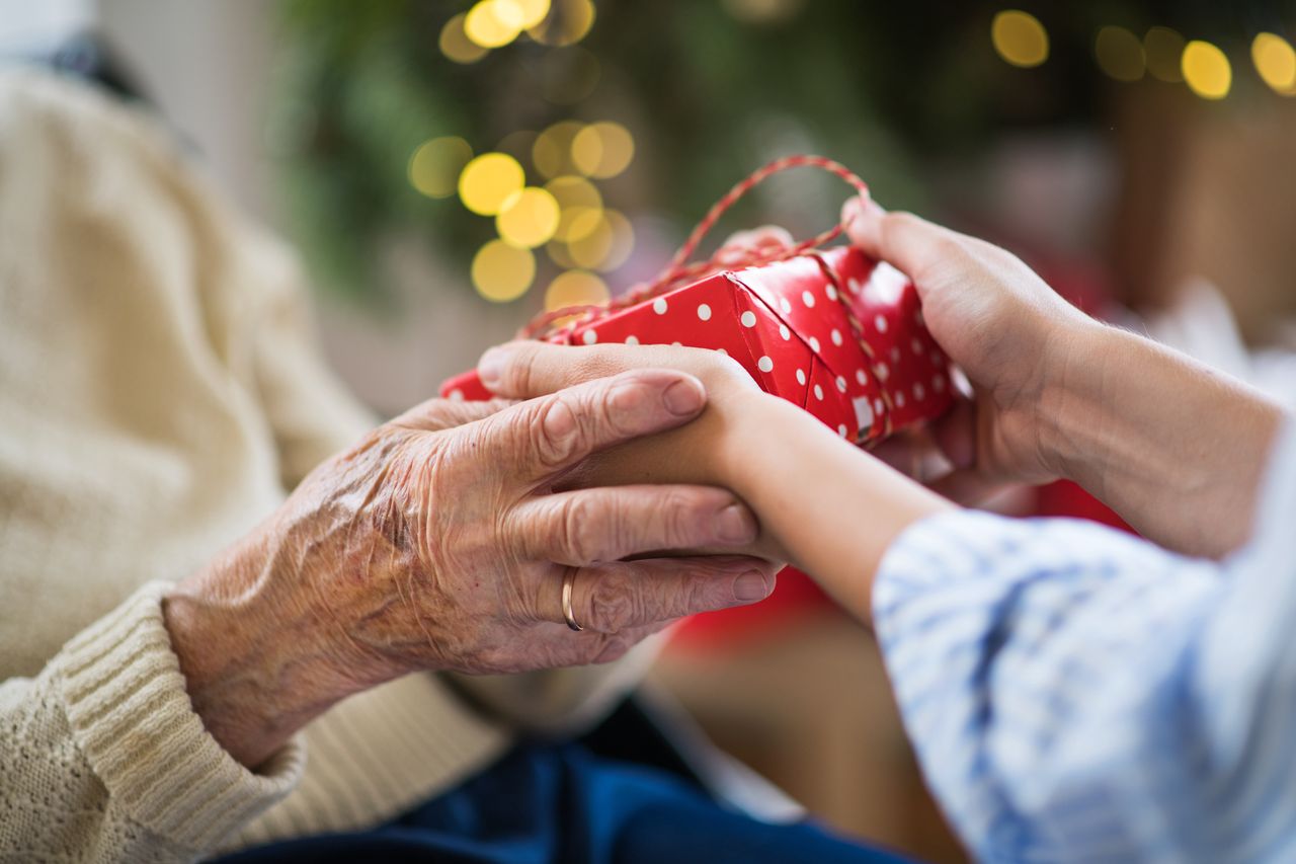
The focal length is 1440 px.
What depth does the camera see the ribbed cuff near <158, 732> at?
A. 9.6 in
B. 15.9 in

B

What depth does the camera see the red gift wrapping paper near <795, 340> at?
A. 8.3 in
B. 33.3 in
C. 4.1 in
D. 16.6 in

D

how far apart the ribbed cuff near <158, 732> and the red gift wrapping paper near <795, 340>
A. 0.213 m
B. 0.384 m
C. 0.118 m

A

